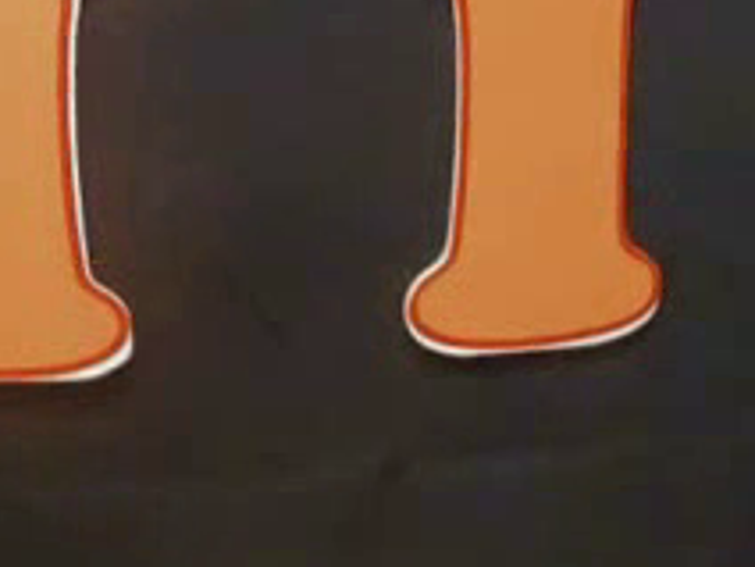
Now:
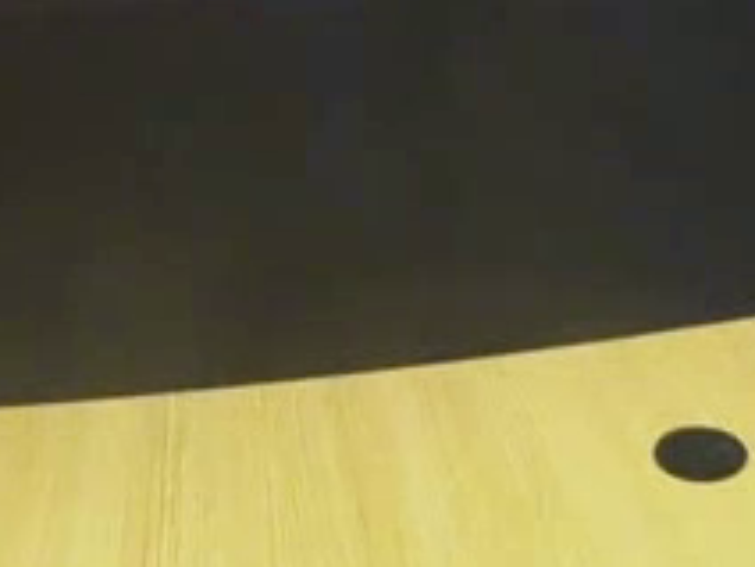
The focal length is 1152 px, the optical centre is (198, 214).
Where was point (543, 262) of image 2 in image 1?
out of view
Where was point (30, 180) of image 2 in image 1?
out of view
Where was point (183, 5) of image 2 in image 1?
[142, 497]
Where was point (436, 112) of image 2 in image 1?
out of view
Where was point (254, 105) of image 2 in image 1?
out of view
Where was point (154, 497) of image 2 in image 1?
out of view
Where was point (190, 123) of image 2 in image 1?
out of view
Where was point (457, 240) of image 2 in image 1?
out of view
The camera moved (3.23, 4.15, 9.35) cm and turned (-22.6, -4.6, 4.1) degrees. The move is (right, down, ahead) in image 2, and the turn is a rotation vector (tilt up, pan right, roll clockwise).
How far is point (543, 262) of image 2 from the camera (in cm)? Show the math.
Match in image 1: out of view, so can't triangulate
Depth ≈ 65.5 cm
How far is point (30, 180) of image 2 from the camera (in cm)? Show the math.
Match in image 1: out of view, so can't triangulate
Depth ≈ 62.3 cm
